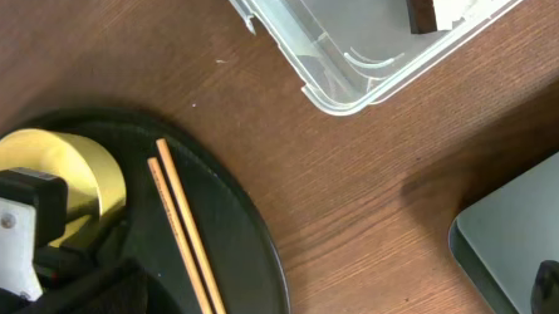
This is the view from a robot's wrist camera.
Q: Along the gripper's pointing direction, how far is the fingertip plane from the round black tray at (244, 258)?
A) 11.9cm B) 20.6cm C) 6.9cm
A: B)
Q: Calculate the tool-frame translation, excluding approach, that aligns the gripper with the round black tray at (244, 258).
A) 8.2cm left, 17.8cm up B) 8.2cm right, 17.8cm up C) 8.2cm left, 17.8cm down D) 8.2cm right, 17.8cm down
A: C)
